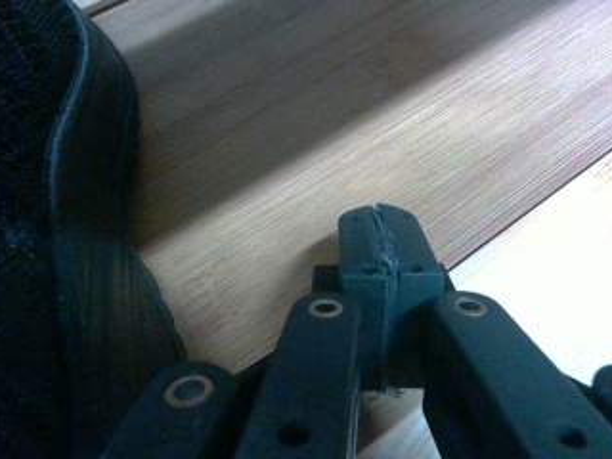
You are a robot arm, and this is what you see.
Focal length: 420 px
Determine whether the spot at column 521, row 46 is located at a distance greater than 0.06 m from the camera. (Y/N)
Y
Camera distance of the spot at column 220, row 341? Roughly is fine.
The camera is 0.11 m from the spot at column 220, row 341.
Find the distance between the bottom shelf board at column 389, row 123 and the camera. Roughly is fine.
Estimated at 0.14 m.
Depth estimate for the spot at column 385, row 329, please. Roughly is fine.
Roughly 0.08 m.
